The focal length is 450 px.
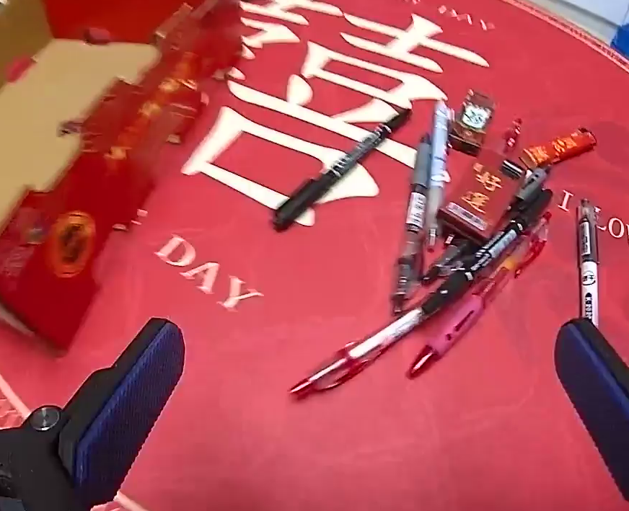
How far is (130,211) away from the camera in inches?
10.05

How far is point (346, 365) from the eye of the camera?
0.205 meters

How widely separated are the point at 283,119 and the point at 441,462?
0.248 meters

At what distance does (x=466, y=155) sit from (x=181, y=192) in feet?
0.648

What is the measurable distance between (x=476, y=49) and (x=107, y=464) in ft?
1.425

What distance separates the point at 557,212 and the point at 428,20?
0.867ft

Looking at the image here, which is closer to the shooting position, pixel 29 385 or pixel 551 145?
pixel 29 385

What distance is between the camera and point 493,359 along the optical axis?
214 mm

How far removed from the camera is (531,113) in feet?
1.063

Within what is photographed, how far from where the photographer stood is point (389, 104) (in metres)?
0.325

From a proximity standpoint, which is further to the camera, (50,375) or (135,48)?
(135,48)

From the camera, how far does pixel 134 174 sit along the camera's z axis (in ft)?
0.817

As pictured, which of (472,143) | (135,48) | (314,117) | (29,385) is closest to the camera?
(29,385)

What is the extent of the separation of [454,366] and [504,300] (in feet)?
0.167

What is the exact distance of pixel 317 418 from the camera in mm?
201

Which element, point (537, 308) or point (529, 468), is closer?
point (529, 468)

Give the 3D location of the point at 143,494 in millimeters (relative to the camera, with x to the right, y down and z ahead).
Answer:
(-83, 115, 177)

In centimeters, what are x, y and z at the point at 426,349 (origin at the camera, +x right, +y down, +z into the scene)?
(5.4, 4.8, 21.1)

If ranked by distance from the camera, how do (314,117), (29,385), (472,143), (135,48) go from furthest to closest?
1. (135,48)
2. (314,117)
3. (472,143)
4. (29,385)

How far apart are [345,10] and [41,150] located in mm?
328

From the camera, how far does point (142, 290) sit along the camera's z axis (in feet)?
0.778

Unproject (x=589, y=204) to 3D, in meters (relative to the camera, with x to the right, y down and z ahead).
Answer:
(0.187, -0.031, 0.258)

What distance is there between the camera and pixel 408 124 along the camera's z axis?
1.023 feet
